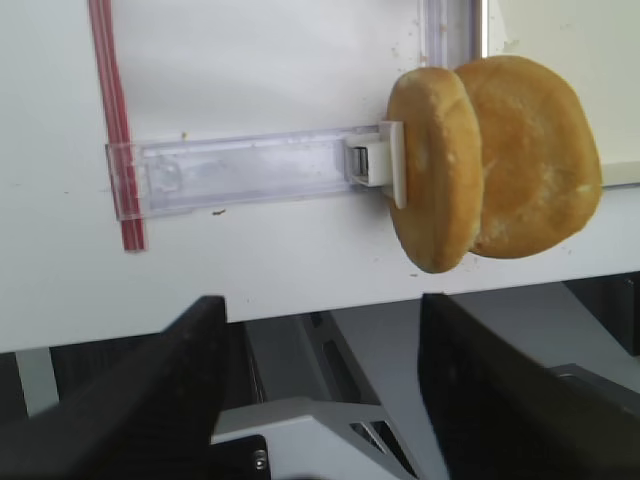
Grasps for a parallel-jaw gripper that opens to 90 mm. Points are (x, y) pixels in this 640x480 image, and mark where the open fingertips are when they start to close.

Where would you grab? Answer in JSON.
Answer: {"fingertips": [[371, 188], [499, 158]]}

